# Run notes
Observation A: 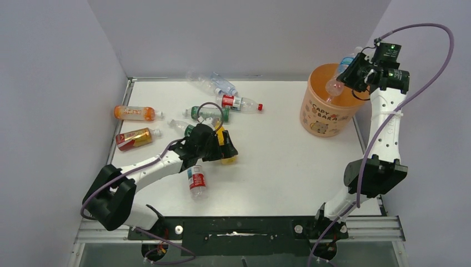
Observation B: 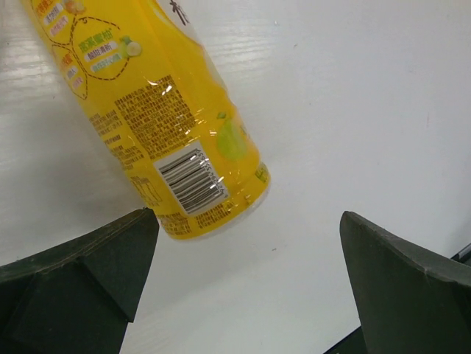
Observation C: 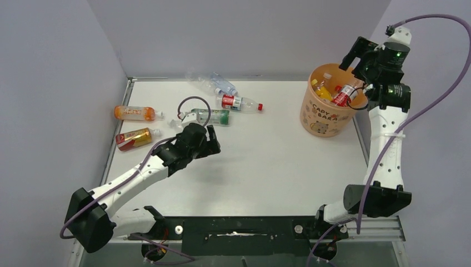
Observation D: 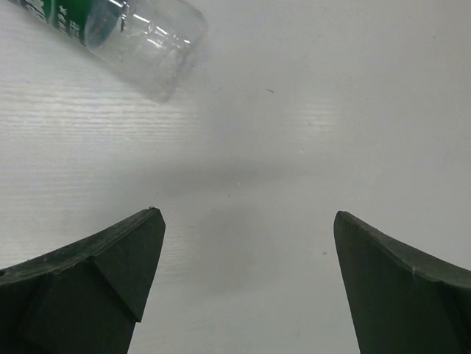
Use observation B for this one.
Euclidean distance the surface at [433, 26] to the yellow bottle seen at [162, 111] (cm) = 33.3
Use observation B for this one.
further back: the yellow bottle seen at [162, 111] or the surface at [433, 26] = surface at [433, 26]
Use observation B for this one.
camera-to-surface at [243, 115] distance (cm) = 23.2
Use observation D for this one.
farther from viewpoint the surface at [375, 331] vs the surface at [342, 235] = surface at [342, 235]
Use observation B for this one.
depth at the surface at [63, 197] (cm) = 18.5
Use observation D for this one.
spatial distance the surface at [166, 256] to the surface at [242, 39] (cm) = 19.9
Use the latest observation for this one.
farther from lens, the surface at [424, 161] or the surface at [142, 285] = surface at [424, 161]
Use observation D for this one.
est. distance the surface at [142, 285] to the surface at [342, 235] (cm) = 8.3
